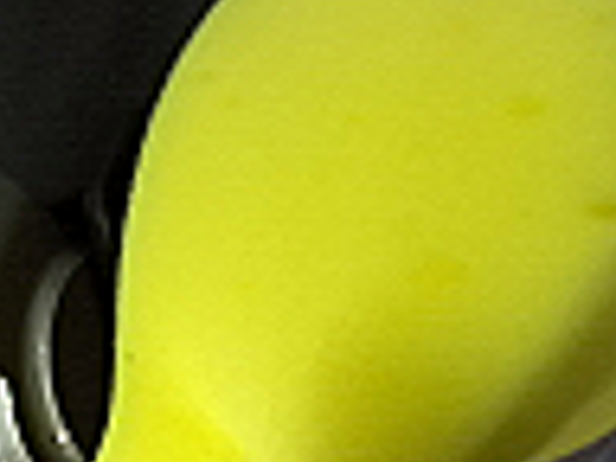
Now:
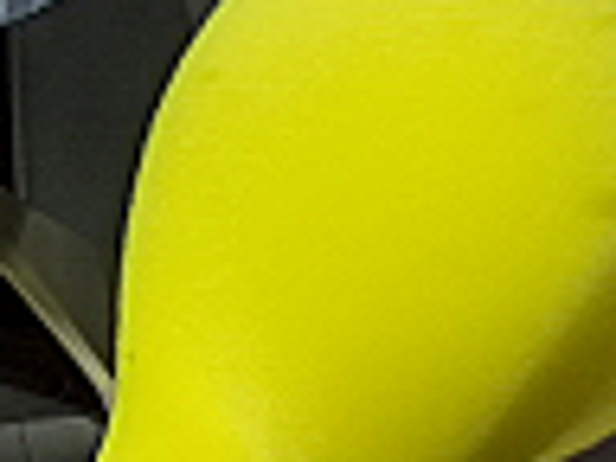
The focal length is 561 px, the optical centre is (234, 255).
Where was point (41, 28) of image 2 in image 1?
out of view
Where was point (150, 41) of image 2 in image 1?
out of view
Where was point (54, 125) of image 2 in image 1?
out of view
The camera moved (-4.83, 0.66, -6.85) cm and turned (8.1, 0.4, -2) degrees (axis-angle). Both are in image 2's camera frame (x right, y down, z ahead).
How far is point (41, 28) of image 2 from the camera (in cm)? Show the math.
Match in image 1: out of view, so can't triangulate
Depth by eye ≈ 47.0 cm
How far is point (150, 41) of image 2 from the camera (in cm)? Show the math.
Match in image 1: out of view, so can't triangulate
Depth by eye ≈ 42.2 cm
